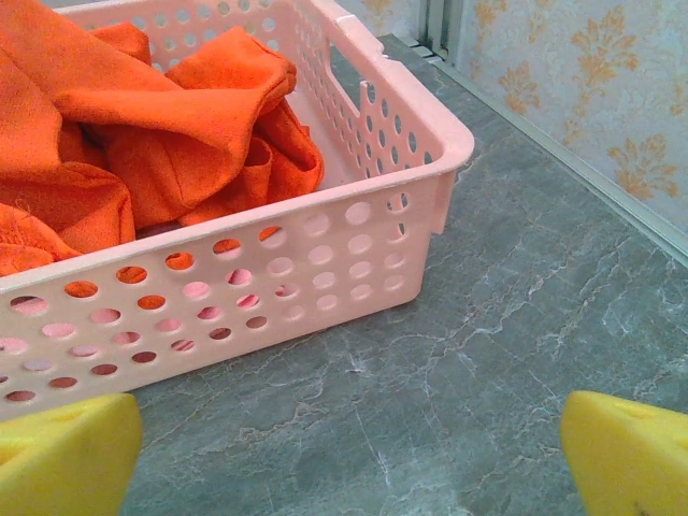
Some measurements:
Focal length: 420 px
**Question:** How far off is the orange t-shirt near x=140, y=129 from whoever took this picture (centimetres)? Just the number.
**Answer:** 20.2

**Question:** Should the TCP slide left or right to align with the orange t-shirt near x=140, y=129?
**Answer:** left

**Question:** Gripper vs the orange t-shirt near x=140, y=129 in the camera picture: move up or move down to point straight at it?
**Answer:** up

